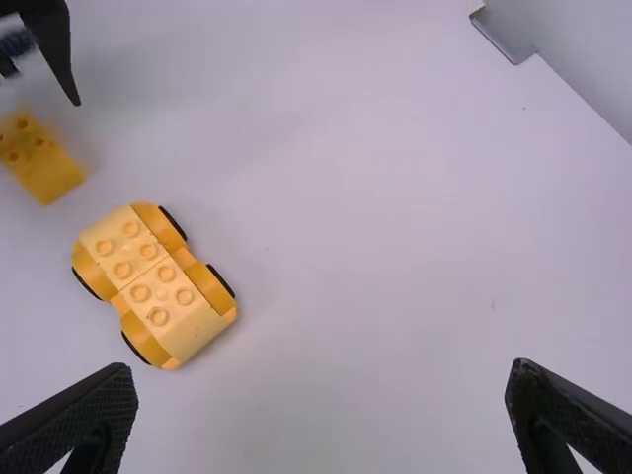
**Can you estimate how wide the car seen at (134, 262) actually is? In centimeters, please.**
5.1

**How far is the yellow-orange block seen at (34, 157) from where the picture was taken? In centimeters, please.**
23.4

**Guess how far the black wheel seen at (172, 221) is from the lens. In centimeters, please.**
23.9

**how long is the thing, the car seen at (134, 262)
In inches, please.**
3.5

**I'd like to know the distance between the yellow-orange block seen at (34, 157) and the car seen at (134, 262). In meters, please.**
0.103

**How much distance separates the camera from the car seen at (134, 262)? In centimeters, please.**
20.4

